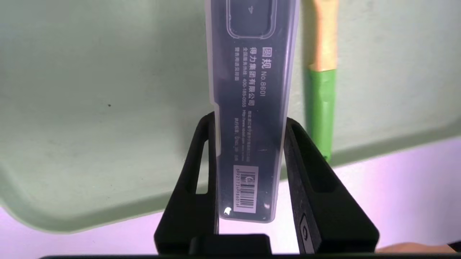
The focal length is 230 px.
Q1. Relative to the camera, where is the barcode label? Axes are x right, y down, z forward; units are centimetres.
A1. [1.0, 2.6, 14.3]

